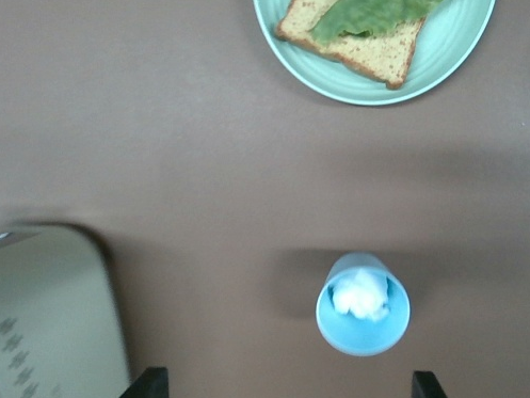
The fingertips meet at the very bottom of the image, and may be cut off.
What move in the plane normal to the approach direction makes the tool tip face the plate at pixel <449, 35> head-on, in cm?
right 12.3 and up 21.7
how much distance between gripper fingers and the cup at pixel <354, 336>
I need it in cm.
21.5
By how much should the gripper move forward to bring its tips level with the plate at pixel <449, 35>, in cm?
20.7
